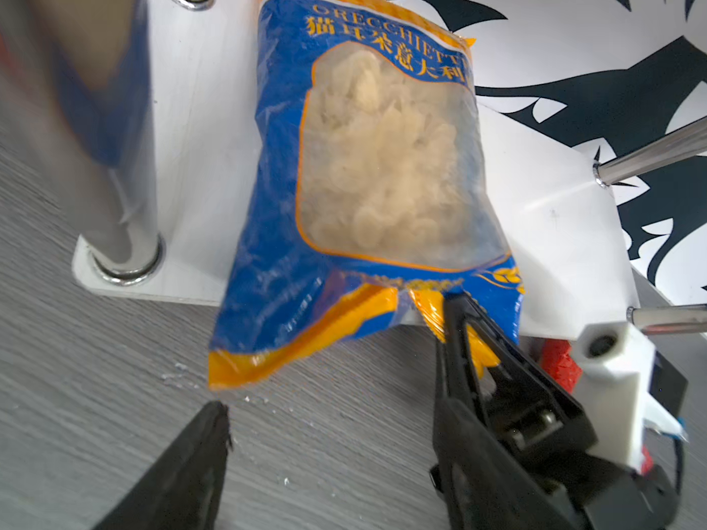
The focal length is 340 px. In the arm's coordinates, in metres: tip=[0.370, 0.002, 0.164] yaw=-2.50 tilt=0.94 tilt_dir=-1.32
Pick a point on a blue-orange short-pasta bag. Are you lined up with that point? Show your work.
Blue-orange short-pasta bag: pixel (369, 175)
Going straight down, the gripper lands at: (220, 394)
Offset right in the picture ≈ 0.046 m
Offset up in the picture ≈ 0.105 m
Picture right, in the arm's axes = (cos(yaw), sin(yaw)) = (cos(-2.50), sin(-2.50)) = (-0.801, -0.598)
Picture up, in the arm's axes = (-sin(yaw), cos(yaw)) = (0.598, -0.801)
Move = offset right × picture right + offset up × picture up = 0.046 × (-0.801, -0.598) + 0.105 × (0.598, -0.801) = (0.026, -0.112) m
Goal = tip + move = (0.370, 0.002) + (0.026, -0.112) = (0.396, -0.110) m
Distance to move = √(0.026² + (-0.112)²) = 0.115 m
Lined up (within 0.02 m)? 0.115 ≥ 0.02, so no
